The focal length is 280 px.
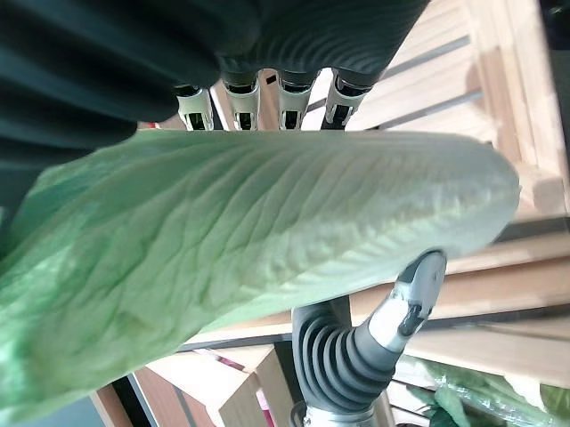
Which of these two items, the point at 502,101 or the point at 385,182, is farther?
the point at 502,101

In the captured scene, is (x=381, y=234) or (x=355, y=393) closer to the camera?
(x=381, y=234)

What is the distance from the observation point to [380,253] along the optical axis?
112 mm

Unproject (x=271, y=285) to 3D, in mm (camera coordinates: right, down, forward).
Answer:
(0, 20, 96)

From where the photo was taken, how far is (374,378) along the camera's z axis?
6.44 inches

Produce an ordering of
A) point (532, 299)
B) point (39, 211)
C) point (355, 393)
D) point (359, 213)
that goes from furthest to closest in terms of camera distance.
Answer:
point (532, 299)
point (355, 393)
point (359, 213)
point (39, 211)

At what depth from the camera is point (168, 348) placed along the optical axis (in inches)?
3.18

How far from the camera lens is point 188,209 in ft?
0.25

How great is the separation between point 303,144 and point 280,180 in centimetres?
1.8

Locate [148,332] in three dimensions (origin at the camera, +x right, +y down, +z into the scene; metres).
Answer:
(-0.033, 0.028, 0.075)

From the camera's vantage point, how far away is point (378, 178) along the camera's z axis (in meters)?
0.11

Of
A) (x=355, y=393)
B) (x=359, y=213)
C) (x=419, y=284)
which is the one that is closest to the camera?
(x=359, y=213)

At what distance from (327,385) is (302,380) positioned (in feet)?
0.06

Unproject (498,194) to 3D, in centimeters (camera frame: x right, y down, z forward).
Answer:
(10.3, -1.5, 13.1)

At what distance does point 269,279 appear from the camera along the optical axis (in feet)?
0.31

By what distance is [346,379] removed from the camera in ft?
0.54

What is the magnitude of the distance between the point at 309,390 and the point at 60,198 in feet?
0.56

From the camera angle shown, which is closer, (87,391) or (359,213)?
(87,391)

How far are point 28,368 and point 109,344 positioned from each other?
1.7cm

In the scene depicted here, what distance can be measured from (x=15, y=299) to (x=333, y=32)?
94 millimetres

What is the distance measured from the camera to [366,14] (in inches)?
2.43

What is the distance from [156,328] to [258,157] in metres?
0.06

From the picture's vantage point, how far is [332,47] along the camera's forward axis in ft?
0.23
